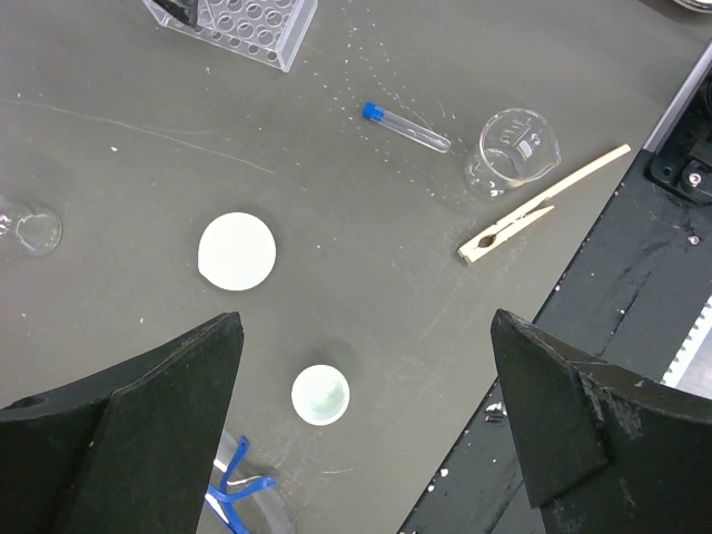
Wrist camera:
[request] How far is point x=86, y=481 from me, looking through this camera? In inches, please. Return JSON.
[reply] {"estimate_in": 3}
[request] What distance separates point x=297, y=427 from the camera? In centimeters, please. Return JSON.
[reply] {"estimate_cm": 37}
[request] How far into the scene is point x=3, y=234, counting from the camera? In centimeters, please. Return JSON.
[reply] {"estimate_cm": 36}
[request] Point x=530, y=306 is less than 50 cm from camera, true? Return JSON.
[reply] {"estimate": true}
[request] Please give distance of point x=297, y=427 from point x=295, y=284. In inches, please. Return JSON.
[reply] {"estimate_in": 5}
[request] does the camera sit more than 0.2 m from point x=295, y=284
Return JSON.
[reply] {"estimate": true}
